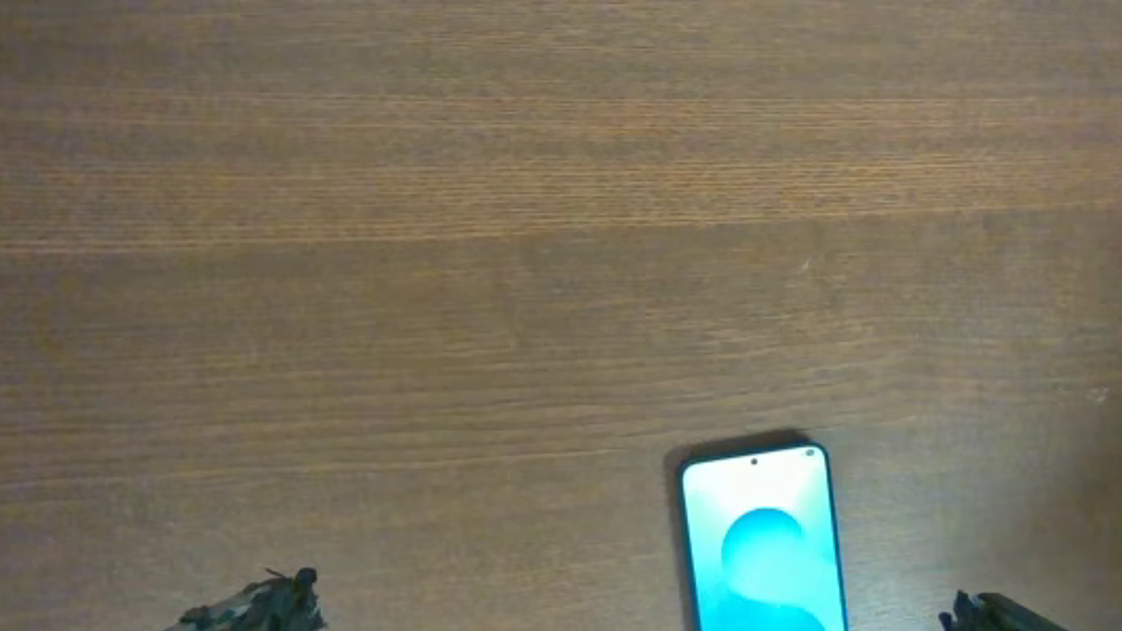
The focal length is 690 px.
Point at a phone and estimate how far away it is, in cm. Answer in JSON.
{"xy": [760, 526], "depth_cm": 32.9}
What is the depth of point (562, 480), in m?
0.323
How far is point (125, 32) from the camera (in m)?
0.290
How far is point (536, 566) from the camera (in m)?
0.321
